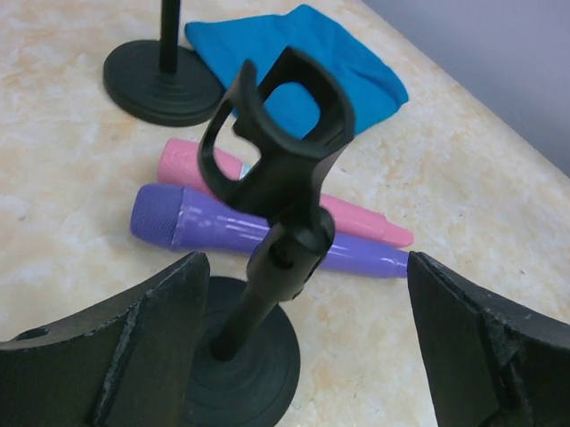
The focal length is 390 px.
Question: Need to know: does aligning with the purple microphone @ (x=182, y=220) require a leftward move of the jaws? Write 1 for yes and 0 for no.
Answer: 1

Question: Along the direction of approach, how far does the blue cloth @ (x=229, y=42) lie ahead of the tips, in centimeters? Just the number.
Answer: 33.9

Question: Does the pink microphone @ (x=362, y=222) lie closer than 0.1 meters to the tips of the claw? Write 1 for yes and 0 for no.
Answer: 0

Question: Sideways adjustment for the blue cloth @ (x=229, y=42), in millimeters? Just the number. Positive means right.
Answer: -87

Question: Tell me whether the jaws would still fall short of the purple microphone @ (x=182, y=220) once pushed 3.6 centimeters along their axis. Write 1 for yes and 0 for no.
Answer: 1

